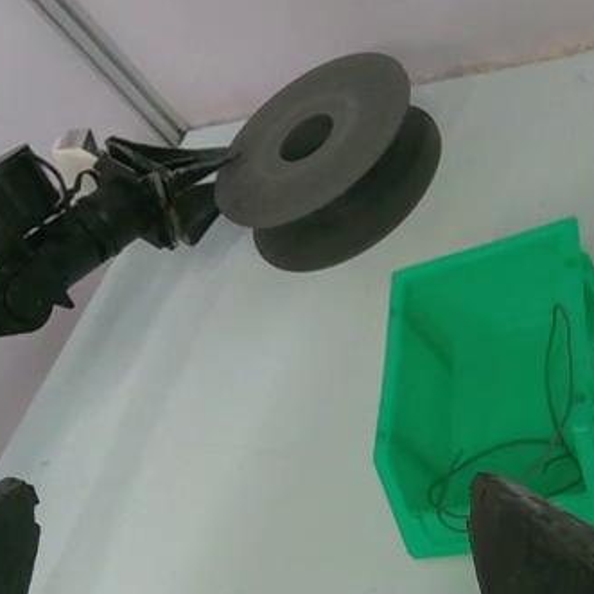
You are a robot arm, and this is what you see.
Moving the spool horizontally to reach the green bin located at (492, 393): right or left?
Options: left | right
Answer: right
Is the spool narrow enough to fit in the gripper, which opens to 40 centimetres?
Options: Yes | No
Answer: Yes
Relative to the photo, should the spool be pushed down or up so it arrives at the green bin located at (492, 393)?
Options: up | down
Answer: down
